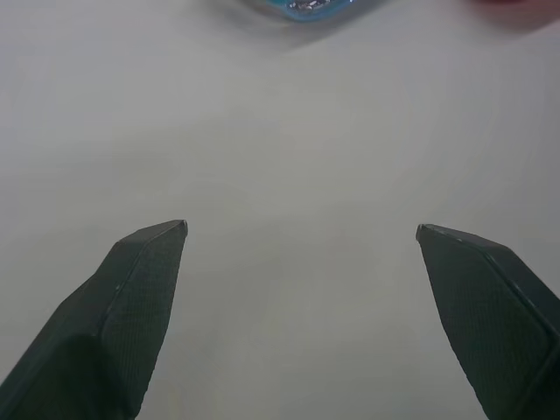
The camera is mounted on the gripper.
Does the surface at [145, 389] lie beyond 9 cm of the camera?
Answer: No
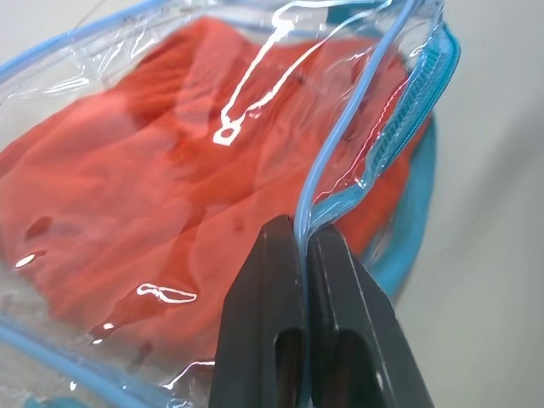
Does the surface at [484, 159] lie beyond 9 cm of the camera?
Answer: Yes
